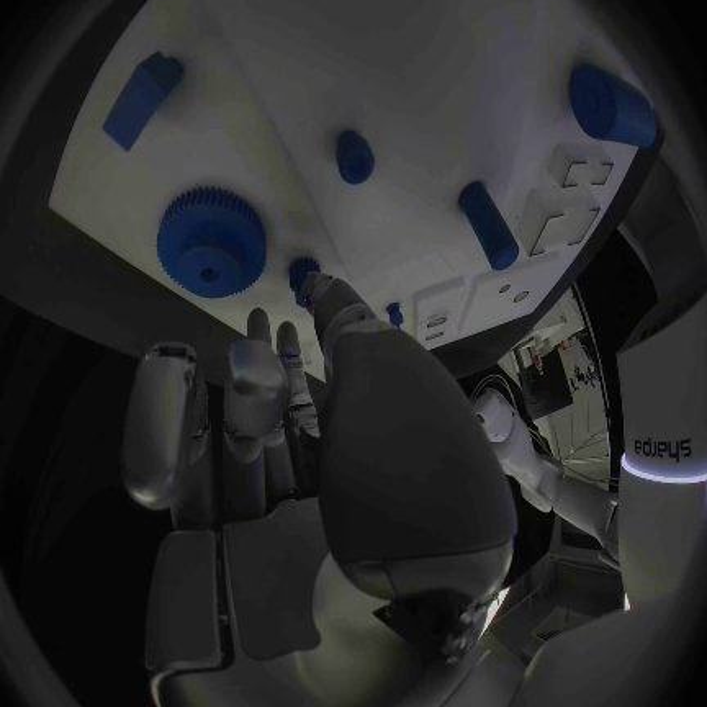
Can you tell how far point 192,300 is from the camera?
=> 13.6 cm
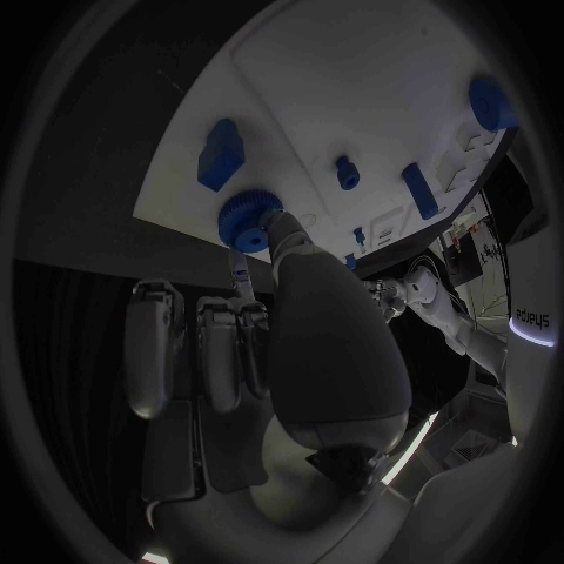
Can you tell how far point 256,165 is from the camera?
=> 9.3 cm
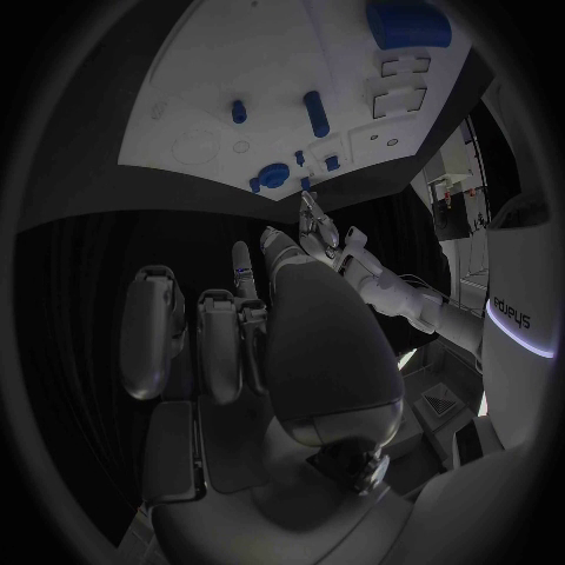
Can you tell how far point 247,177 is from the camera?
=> 27.3 cm
